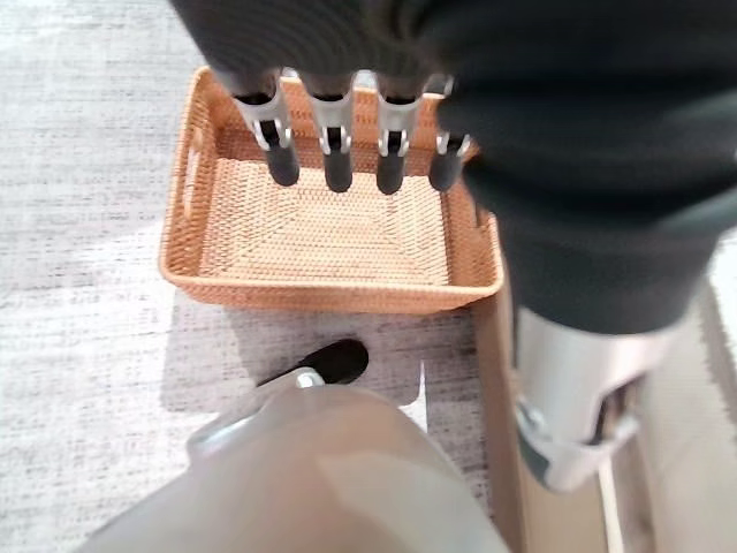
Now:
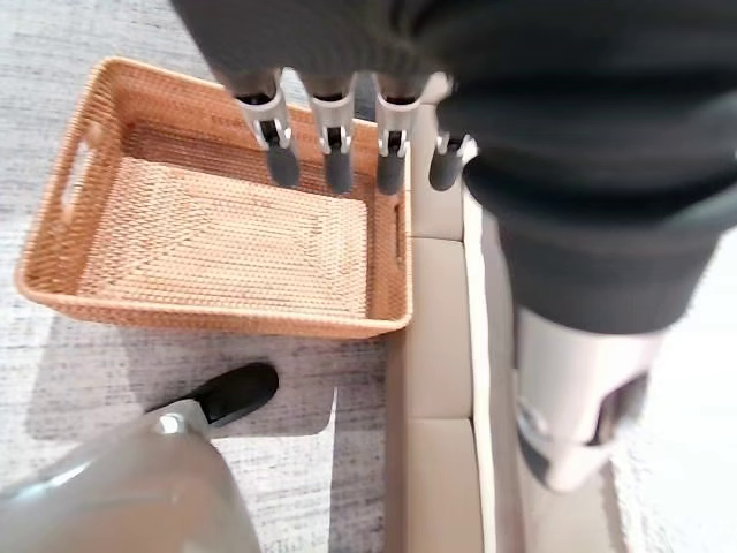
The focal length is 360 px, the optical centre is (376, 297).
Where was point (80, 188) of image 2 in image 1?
[193, 187]
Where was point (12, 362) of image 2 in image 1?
[144, 346]
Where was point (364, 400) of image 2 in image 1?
[451, 372]
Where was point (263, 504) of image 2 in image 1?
hidden
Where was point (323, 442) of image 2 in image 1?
[415, 412]
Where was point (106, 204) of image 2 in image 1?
[211, 202]
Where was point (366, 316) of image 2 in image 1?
[453, 286]
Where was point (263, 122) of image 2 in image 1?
on the gripper
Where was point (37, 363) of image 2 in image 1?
[164, 346]
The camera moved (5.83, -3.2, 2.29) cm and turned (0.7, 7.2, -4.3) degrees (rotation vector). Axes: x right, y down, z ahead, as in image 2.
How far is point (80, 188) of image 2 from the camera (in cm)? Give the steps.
Match in image 1: (193, 187)
Lens distortion: small
Corrected for the turn = (193, 187) rotated by (-0.7, -7.2, 4.3) degrees = (142, 168)
Shift in x = 142 - 80 = 62 px
Pixels from centre = 142 - 376 = -234 px
Depth = (focal length × move right - pixels from centre × move ahead) / shift = (360 × 5.83 - (-234) × 2.29) / 62 = (2098.8 - (-535.86)) / 62 = 2634.66 / 62 = 42.5 cm
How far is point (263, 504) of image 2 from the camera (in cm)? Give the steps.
Match in image 1: hidden, so can't triangulate
Depth ≈ 51.1 cm
